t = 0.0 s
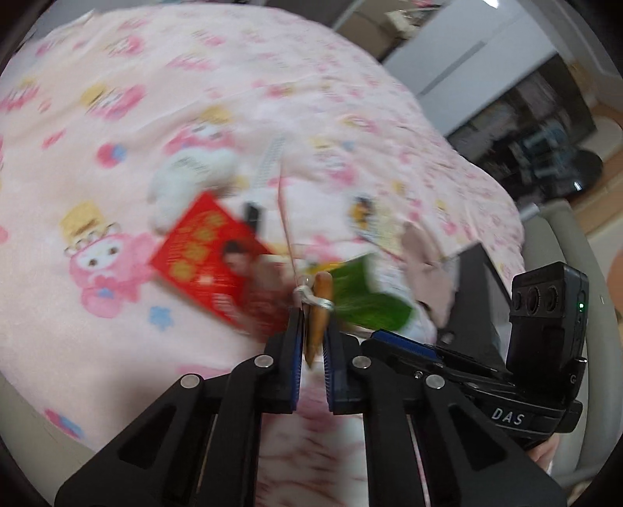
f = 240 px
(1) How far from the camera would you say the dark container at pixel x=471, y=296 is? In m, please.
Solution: 0.308 metres.
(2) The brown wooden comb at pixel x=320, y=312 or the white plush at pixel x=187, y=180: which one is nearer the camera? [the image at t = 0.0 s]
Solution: The brown wooden comb.
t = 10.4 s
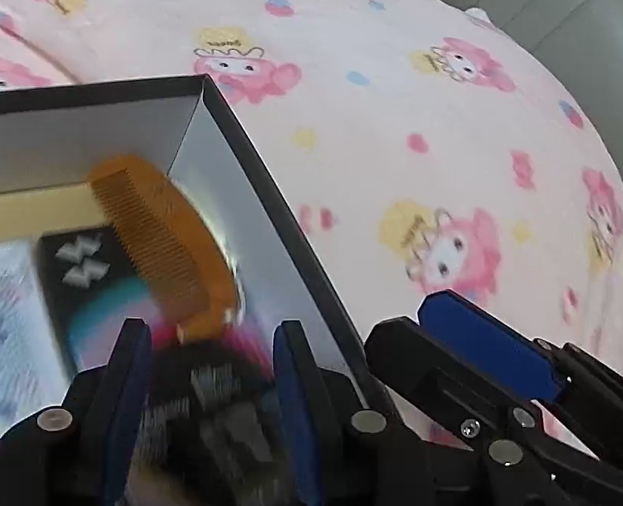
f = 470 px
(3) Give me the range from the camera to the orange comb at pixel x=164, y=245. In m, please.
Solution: 0.242 metres.
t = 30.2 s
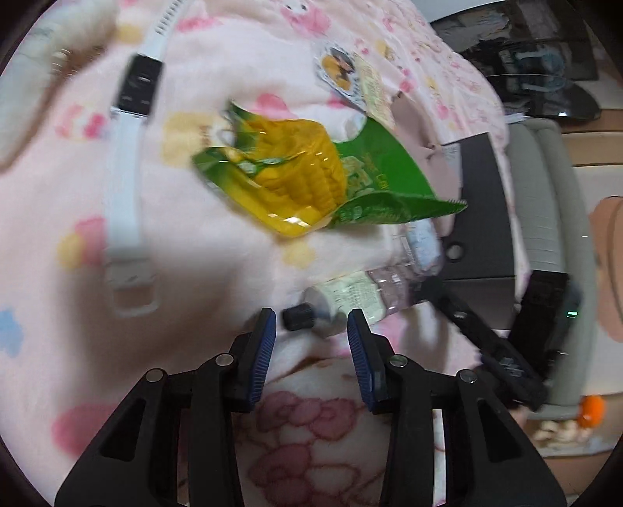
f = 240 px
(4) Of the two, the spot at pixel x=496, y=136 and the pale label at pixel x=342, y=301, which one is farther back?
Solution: The spot at pixel x=496, y=136.
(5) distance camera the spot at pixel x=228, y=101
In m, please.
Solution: 0.108 metres.
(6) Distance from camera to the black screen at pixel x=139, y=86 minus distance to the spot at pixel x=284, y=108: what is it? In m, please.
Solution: -0.060 metres.
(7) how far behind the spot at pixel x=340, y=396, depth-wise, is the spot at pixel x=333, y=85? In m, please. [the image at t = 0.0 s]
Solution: 0.433 metres.
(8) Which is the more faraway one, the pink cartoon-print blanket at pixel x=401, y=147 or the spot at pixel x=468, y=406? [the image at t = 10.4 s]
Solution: The pink cartoon-print blanket at pixel x=401, y=147.
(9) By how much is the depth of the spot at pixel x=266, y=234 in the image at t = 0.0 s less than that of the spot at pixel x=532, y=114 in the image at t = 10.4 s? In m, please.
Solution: 0.142 metres.
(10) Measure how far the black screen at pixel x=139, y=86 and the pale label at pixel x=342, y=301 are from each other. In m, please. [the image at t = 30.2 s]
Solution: 0.157 metres.
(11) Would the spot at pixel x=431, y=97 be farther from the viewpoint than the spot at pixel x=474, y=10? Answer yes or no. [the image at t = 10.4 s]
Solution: No.
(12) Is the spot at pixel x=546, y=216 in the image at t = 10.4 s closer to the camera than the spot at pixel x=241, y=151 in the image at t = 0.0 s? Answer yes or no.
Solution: No.
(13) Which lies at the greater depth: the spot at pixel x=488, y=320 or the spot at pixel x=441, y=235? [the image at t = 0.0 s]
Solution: The spot at pixel x=441, y=235.
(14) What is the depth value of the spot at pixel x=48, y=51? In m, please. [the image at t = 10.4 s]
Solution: 0.288 metres.
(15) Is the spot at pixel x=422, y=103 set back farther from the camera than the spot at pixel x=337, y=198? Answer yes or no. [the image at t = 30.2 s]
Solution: Yes.
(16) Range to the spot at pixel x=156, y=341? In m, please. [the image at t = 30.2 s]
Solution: 0.078 metres.
